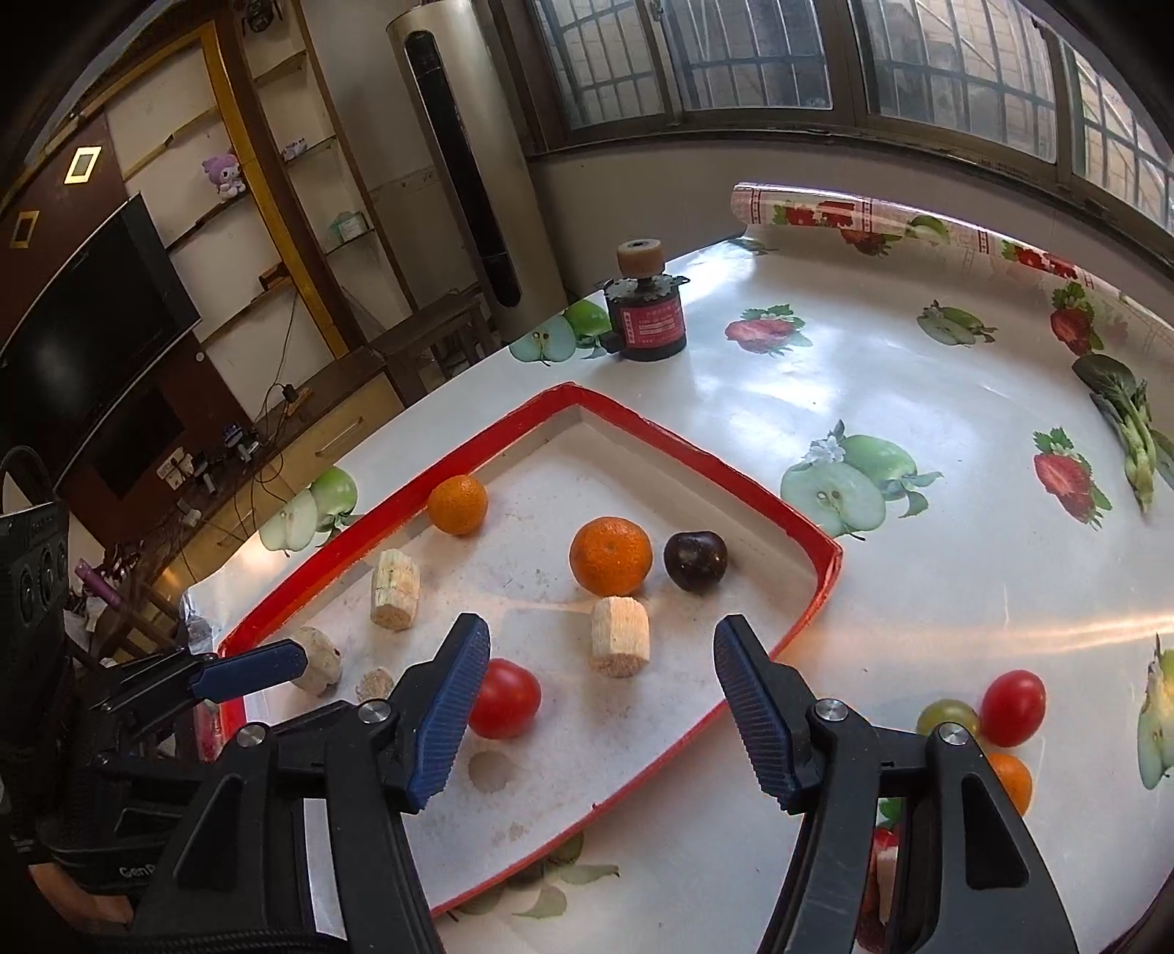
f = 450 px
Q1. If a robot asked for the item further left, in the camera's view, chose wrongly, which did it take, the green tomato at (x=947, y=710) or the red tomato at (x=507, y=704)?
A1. The green tomato

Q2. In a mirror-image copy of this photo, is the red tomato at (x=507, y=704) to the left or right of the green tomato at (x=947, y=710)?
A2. Right

